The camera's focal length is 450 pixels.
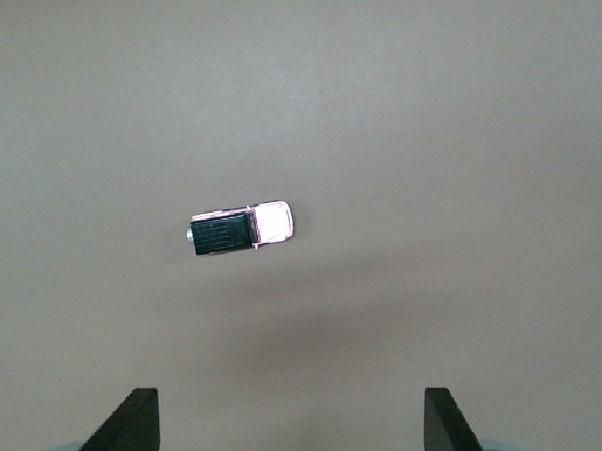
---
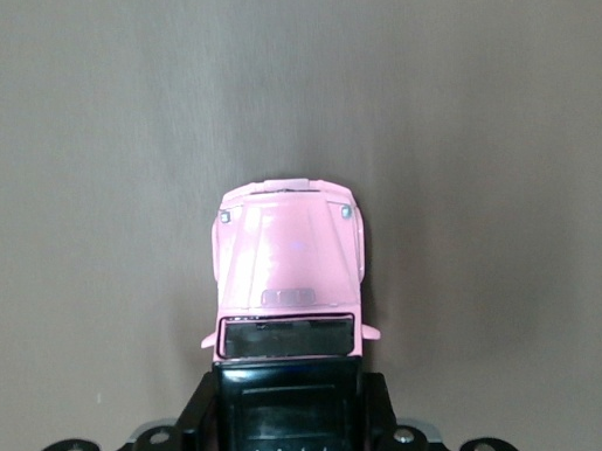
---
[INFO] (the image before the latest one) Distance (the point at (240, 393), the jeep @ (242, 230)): 0.240m
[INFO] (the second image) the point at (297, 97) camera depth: 0.165m
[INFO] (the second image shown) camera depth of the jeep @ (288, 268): 0.143m
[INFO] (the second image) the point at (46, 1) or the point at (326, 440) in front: the point at (326, 440)
